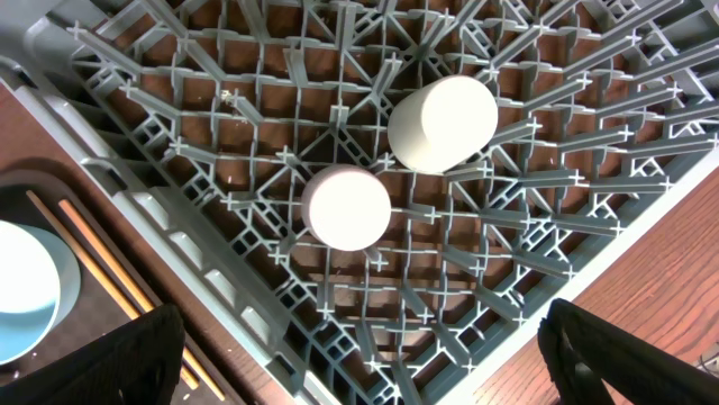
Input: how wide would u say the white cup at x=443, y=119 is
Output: I'd put it at 61 mm.
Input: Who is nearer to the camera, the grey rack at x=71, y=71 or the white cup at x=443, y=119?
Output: The closer one is the white cup.
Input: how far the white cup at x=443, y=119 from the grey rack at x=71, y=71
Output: ~327 mm
